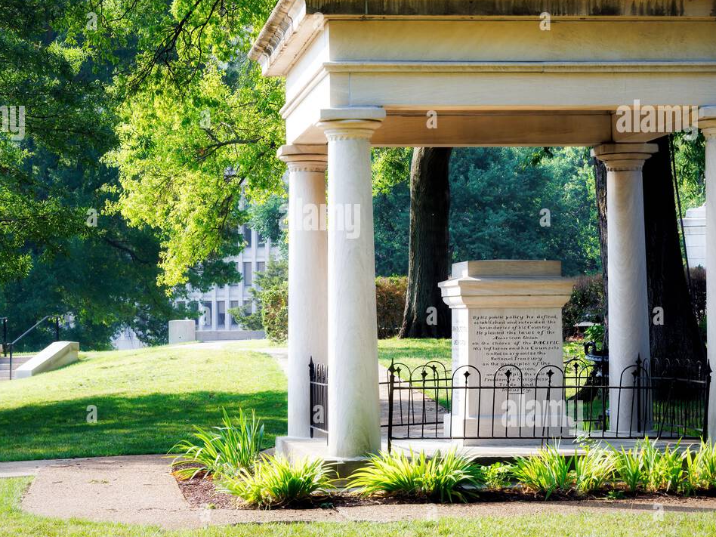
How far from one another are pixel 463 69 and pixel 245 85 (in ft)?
74.4

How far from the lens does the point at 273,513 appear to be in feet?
31.2

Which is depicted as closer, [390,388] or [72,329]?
[390,388]

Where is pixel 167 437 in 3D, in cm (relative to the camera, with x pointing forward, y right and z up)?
(1620, -299, -265)

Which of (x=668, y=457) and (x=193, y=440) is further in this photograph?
(x=193, y=440)

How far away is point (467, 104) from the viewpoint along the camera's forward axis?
10832 mm

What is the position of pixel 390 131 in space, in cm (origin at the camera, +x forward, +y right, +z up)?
(1356, 43, 179)

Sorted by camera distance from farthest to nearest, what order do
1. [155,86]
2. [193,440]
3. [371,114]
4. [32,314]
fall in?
[32,314] → [155,86] → [193,440] → [371,114]

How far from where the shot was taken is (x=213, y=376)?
81.1ft

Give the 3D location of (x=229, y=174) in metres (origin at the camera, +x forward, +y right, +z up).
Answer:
(31.81, -3.95, 2.89)

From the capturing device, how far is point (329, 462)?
34.2 ft

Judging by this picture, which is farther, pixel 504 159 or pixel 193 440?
pixel 504 159

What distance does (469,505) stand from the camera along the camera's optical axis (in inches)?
389

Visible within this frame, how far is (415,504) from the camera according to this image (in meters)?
9.95

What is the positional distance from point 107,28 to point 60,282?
25.2m

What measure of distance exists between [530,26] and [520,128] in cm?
294

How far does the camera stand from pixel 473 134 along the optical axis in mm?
13793

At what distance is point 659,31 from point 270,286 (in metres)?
30.3

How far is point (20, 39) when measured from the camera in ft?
68.1

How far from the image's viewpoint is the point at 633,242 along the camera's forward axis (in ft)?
44.5

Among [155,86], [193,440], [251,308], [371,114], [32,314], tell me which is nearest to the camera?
[371,114]

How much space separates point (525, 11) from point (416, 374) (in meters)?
12.0

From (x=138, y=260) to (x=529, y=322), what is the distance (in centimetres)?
3571
